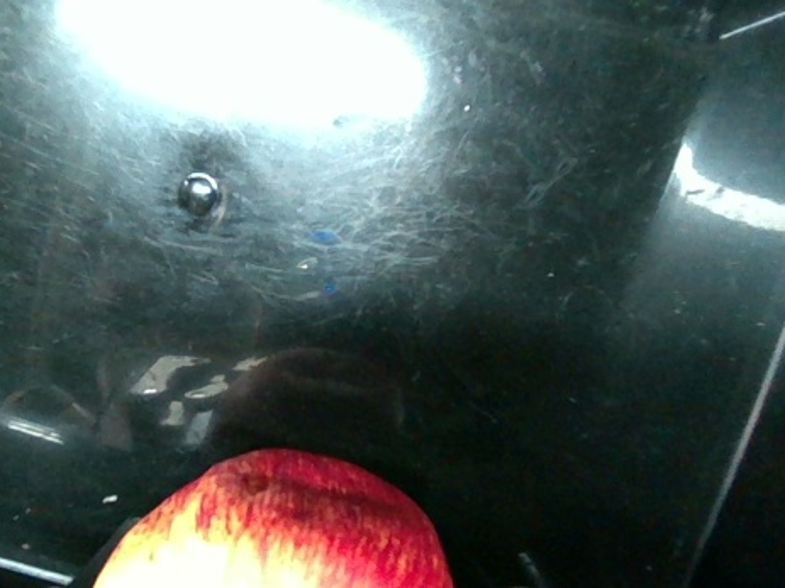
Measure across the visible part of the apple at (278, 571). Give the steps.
True span: about 5.9 cm
Edge pixels: (102, 571), (450, 571)
Span in pixels = 450 - 102 = 348 px
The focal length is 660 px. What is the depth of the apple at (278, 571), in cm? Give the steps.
Distance from the camera = focal length * true span / span in pixels = 660 * 5.9 / 348 = 11.2 cm
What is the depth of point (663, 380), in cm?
16.3
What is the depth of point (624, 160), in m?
0.156
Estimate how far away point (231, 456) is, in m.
0.167
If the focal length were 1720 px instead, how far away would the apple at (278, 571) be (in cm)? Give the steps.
Distance from the camera = focal length * true span / span in pixels = 1720 * 5.9 / 348 = 29.2 cm
